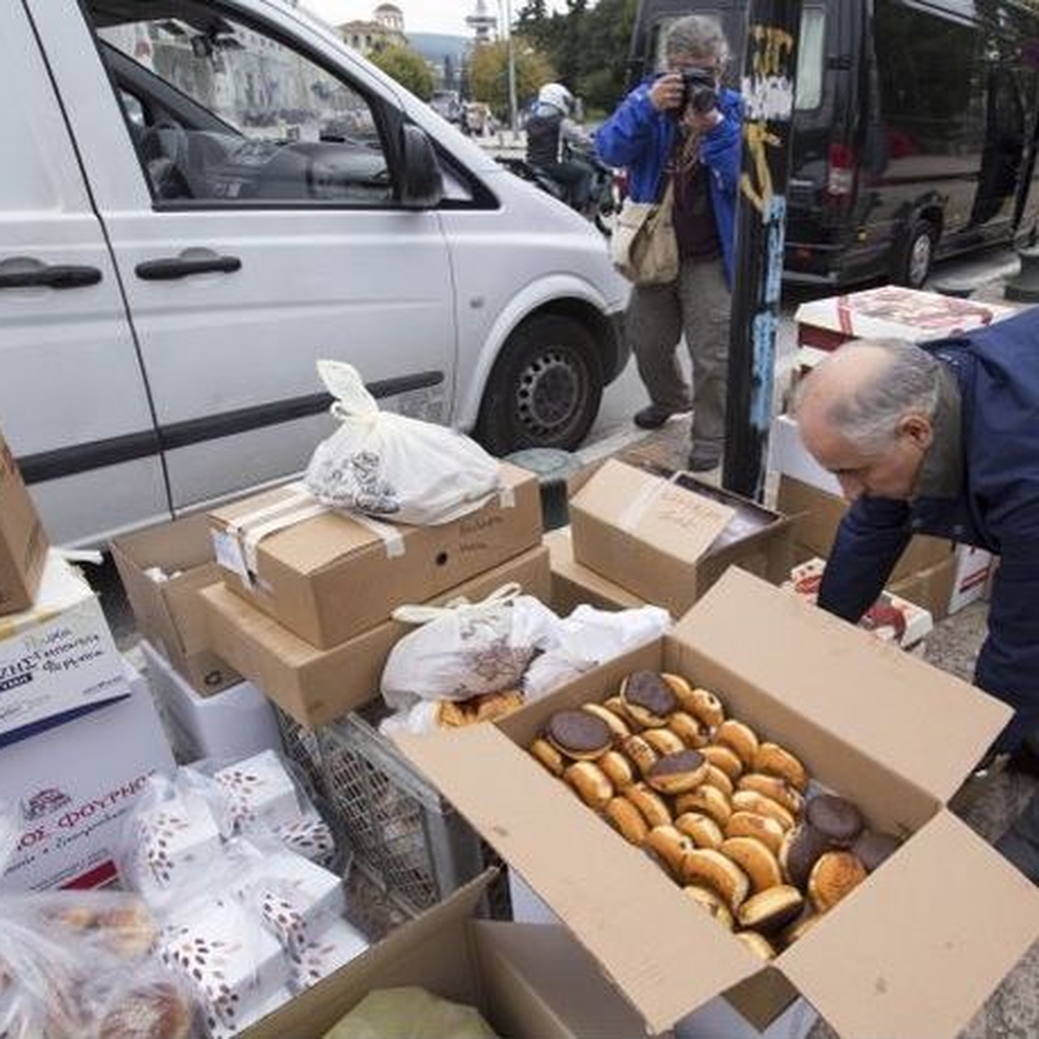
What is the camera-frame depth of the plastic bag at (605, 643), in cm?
194.7
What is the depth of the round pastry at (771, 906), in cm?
135.9
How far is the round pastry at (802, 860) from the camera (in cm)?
146.7
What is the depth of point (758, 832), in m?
1.506
